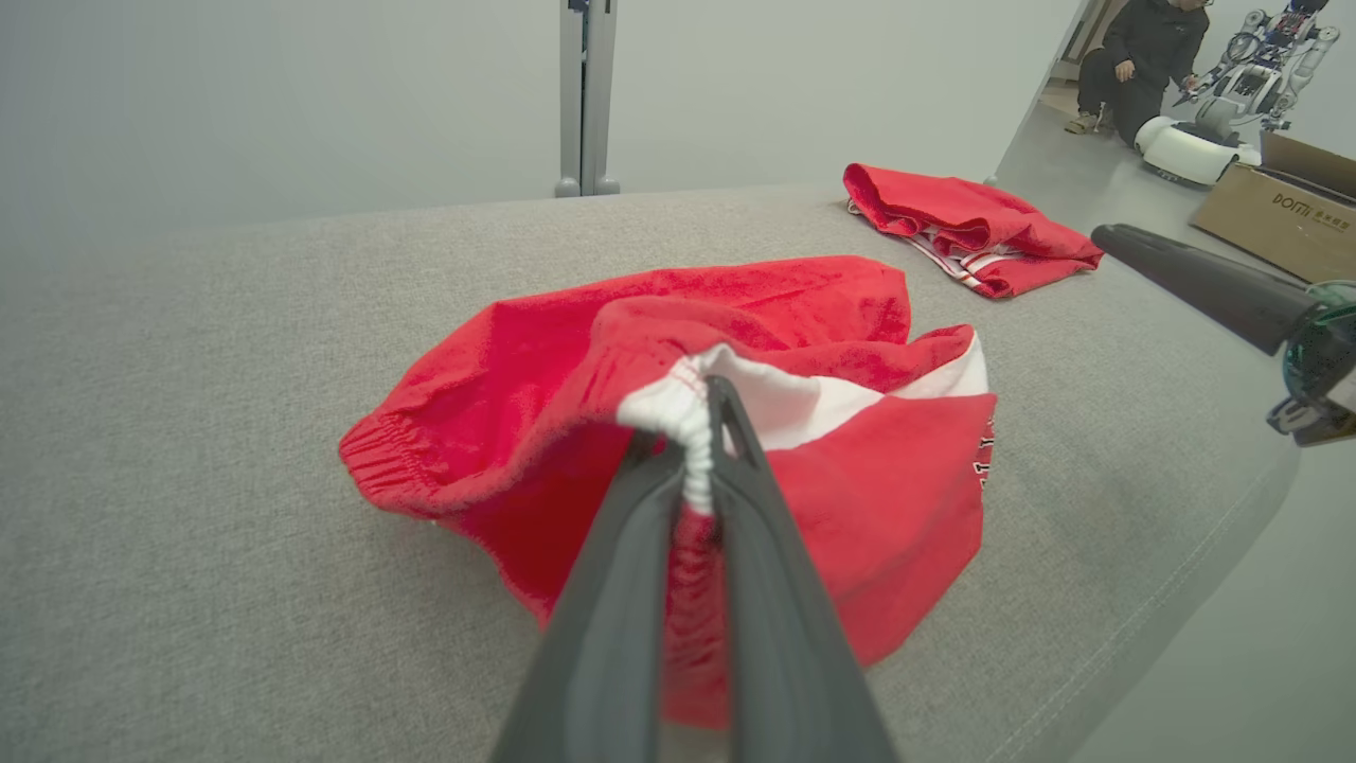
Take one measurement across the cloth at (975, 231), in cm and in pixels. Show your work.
True size ≈ 21.1 cm
Opposite edges: (861, 164), (1057, 279)
Size in the image = √((1057 - 861)² + (279 - 164)²) = 227 px
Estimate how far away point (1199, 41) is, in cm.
263.1
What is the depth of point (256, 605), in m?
0.18
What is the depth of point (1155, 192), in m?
2.62
